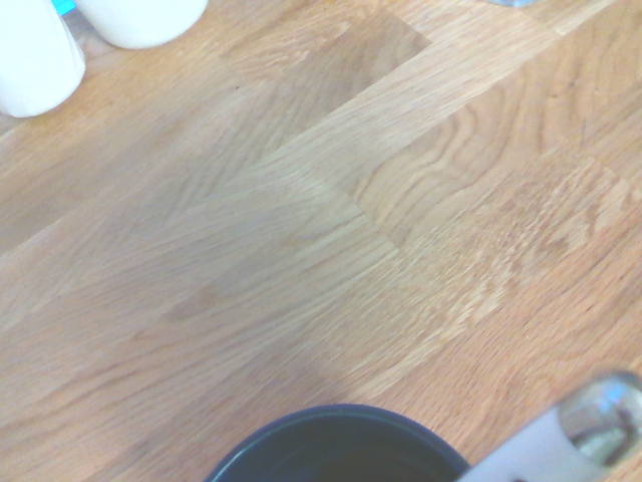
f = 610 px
(1) Okay, the point at 98,23 versus the point at 331,177: which one's closer to the camera?
a) the point at 331,177
b) the point at 98,23
Solution: a
(2) What's the camera depth reading for the point at 108,260?
a) 5.4 inches
b) 12.3 inches
c) 18.5 inches
d) 8.2 inches
Solution: b
(3) The point at 531,189 is how far from the camera?
a) 5.4 inches
b) 1.3 inches
c) 2.7 inches
d) 10.9 inches
Solution: d
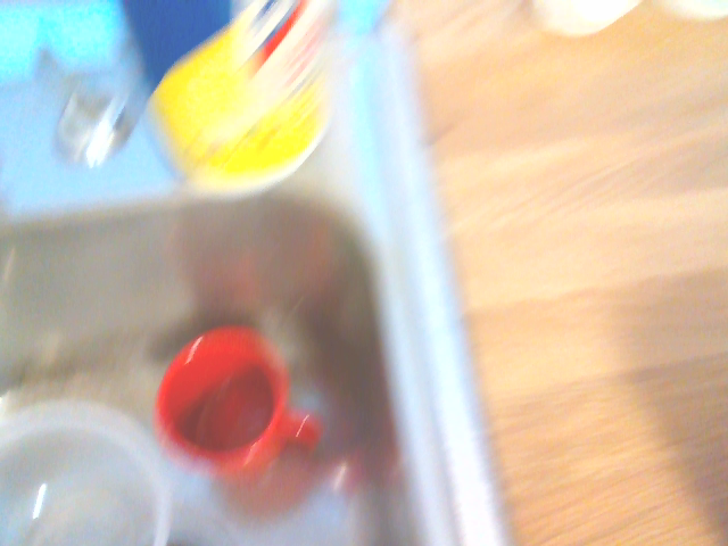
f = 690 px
(4) Okay, the point at 561,513 versus the point at 105,371: which one's closer to the camera?
a) the point at 105,371
b) the point at 561,513
Solution: b
(5) What's the camera depth reading for the point at 237,443?
a) 13.9 inches
b) 20.9 inches
Solution: b
(6) The point at 638,184 is how far from the camera?
a) 16.0 inches
b) 27.6 inches
c) 5.4 inches
d) 9.3 inches
Solution: a
